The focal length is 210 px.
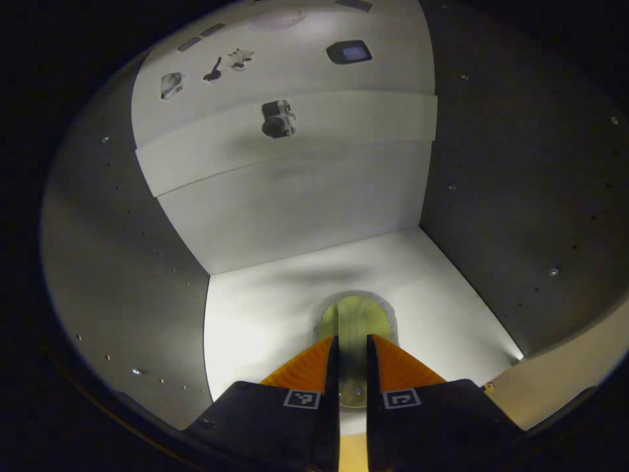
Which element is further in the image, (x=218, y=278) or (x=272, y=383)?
(x=218, y=278)

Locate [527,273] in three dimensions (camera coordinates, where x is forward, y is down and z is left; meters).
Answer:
(0.108, 0.038, -0.182)

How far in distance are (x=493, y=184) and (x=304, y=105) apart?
0.203m

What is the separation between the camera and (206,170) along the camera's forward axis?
0.196m

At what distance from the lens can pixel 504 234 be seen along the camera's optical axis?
0.440ft

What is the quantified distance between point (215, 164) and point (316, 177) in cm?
11.7

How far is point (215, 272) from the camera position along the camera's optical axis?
0.972 feet

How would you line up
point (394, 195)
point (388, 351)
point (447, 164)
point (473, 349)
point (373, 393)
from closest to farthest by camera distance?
1. point (373, 393)
2. point (388, 351)
3. point (473, 349)
4. point (447, 164)
5. point (394, 195)

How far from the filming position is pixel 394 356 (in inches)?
3.77

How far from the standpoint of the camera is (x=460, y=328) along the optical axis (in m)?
0.162

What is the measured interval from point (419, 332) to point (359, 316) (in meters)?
0.090

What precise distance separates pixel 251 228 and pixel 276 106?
16.5 centimetres

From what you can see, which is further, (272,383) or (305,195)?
(305,195)

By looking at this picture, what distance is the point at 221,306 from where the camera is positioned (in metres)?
0.252

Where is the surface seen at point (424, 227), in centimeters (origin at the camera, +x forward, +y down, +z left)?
(29.3, -1.5, -16.9)

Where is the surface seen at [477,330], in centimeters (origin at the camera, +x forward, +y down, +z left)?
(15.1, 11.7, -16.9)

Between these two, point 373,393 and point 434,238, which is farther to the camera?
point 434,238

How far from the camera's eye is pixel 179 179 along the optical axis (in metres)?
0.193

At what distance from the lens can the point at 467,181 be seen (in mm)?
171

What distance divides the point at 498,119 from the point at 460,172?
0.291 ft

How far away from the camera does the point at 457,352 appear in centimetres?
14.1

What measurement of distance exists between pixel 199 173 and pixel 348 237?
224 mm

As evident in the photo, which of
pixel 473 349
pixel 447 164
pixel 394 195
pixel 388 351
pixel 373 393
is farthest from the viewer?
pixel 394 195
